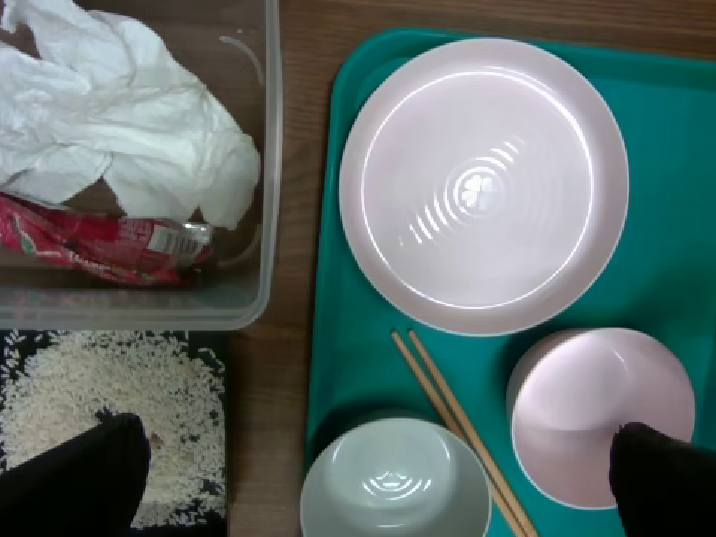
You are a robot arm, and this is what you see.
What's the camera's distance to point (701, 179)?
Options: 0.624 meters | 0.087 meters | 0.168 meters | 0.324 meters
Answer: 0.324 meters
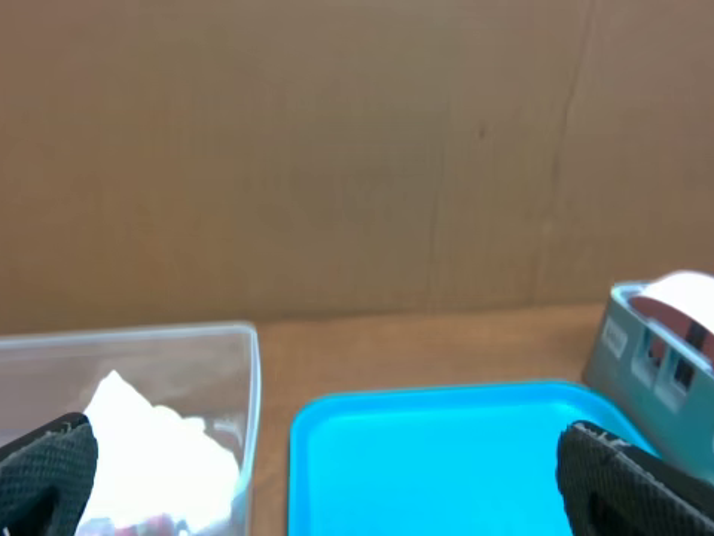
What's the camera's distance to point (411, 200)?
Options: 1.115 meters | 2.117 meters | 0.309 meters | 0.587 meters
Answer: 0.587 meters
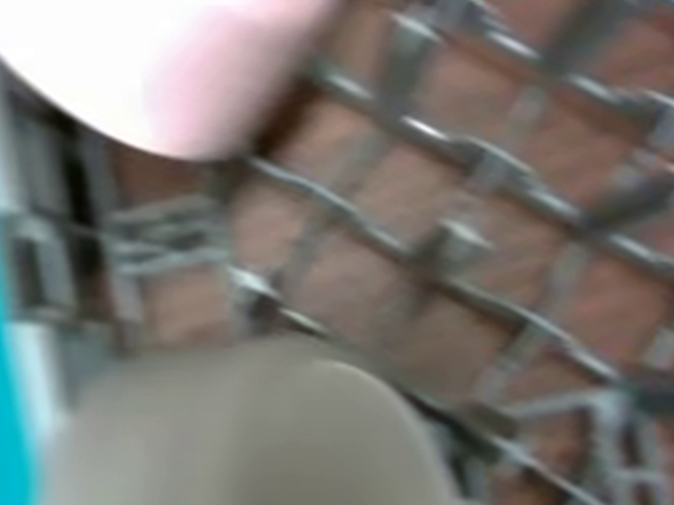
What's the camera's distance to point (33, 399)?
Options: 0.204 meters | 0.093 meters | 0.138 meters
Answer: 0.204 meters
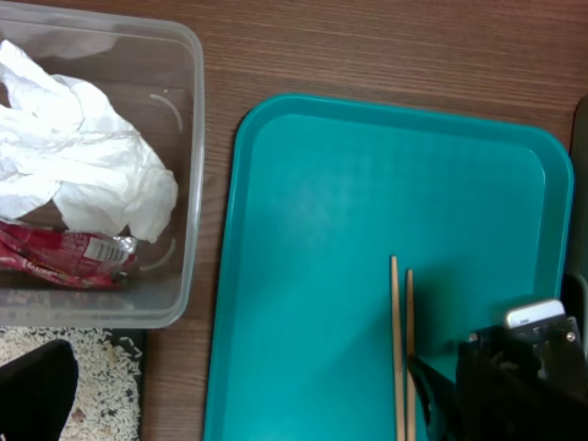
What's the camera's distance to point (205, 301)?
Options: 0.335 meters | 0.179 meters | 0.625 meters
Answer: 0.335 meters
